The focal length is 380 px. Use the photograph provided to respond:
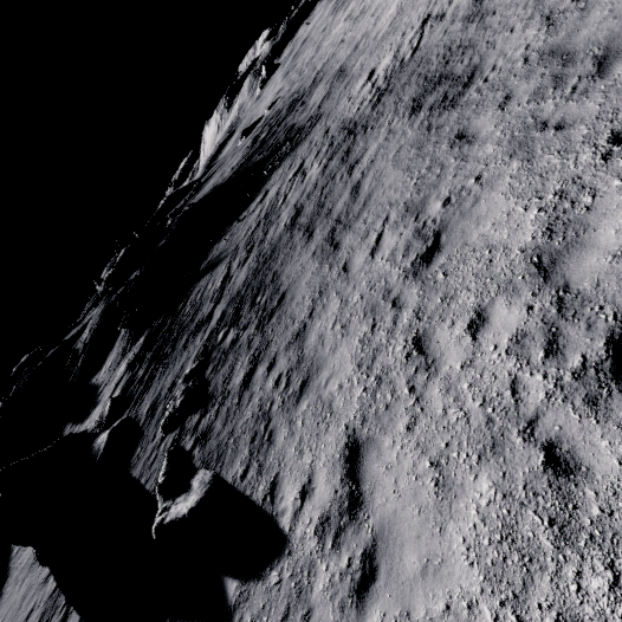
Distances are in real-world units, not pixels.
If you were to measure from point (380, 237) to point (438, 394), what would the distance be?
5032 mm

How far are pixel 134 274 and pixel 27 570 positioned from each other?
21.7 meters

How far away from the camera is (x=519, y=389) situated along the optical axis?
493cm

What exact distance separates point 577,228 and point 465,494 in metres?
3.99

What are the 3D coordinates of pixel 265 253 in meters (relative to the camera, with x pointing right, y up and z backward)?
(-1.98, 2.38, -15.96)

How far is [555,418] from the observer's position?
14.6 ft

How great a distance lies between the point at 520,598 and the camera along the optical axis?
147 inches

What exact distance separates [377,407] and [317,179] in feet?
39.7

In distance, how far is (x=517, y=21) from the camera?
10486mm

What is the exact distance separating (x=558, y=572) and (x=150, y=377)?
17781 millimetres

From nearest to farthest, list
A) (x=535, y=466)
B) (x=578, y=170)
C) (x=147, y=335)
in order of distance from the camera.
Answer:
(x=535, y=466) → (x=578, y=170) → (x=147, y=335)

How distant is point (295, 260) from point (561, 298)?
8973mm

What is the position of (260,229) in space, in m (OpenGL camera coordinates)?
(-2.52, 3.91, -18.53)

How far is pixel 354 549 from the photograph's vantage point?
5417 mm

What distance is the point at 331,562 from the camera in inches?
219

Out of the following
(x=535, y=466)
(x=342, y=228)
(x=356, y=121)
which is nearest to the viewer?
(x=535, y=466)

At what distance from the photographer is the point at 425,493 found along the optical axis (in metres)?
5.09

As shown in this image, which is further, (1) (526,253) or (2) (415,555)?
(1) (526,253)

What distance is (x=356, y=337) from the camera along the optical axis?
820cm

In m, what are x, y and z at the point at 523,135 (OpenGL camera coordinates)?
(4.04, 3.36, -7.73)

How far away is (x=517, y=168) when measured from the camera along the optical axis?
7324mm

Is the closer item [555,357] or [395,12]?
[555,357]

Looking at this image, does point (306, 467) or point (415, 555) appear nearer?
point (415, 555)
